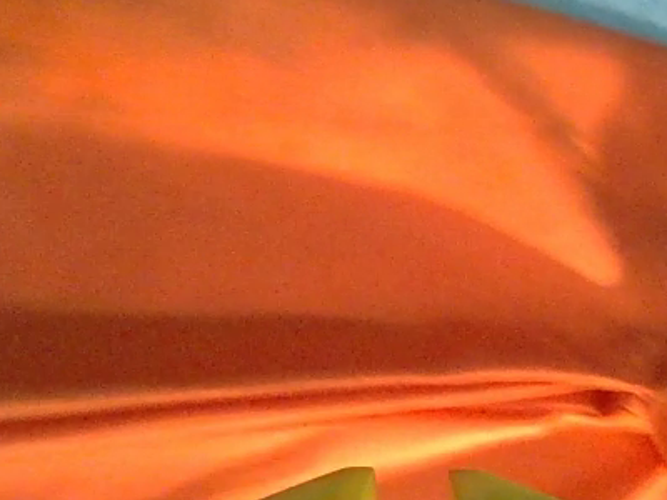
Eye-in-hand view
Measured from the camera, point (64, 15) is 142 millimetres away.
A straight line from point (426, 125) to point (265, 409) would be 90 millimetres long.
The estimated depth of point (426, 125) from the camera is 183 millimetres.
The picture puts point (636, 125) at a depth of 217 millimetres.
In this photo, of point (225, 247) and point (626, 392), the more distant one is point (626, 392).
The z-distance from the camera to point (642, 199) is 225 millimetres.
